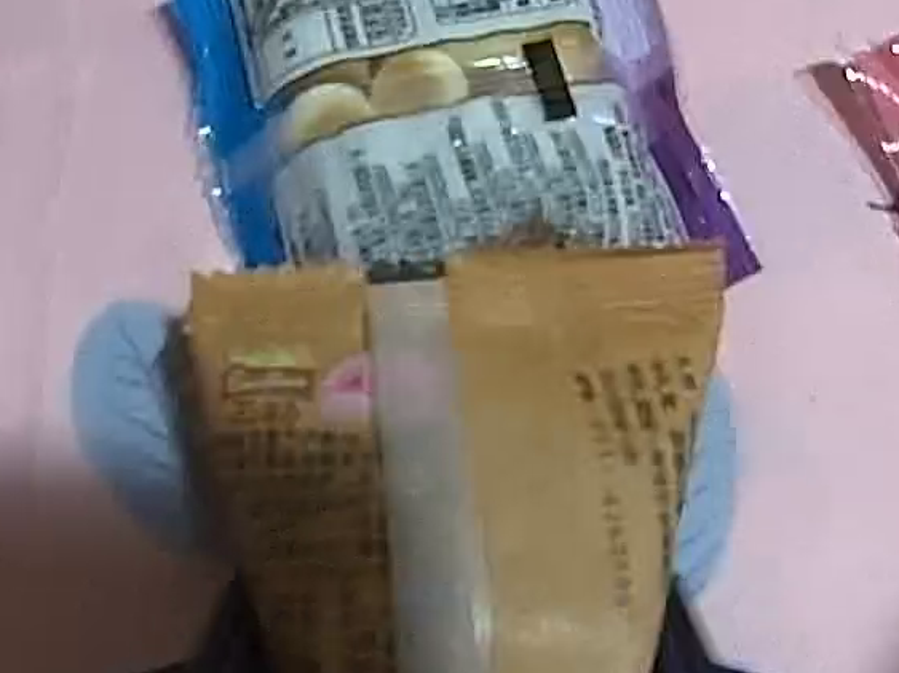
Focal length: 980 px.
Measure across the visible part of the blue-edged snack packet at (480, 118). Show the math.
Physical size ≈ 7.1 cm
Endpoints: (208, 163), (673, 87)
Size in the image = √((673 − 208)² + (163 − 87)²) = 471 px
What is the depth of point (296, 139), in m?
0.134
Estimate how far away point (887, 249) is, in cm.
15.0
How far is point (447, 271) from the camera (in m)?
0.119
